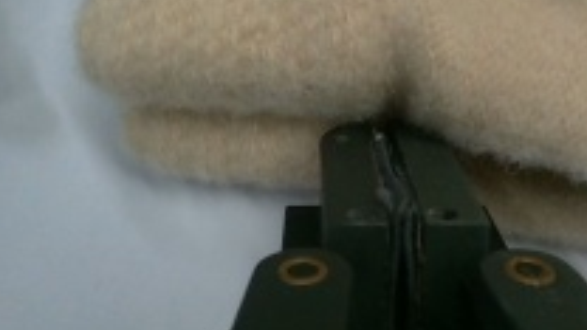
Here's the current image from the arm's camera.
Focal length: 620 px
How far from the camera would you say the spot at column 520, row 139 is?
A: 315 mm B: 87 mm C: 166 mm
B
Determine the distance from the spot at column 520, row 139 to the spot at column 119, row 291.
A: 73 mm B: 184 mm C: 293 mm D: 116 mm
A
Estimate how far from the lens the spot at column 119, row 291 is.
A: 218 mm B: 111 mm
B
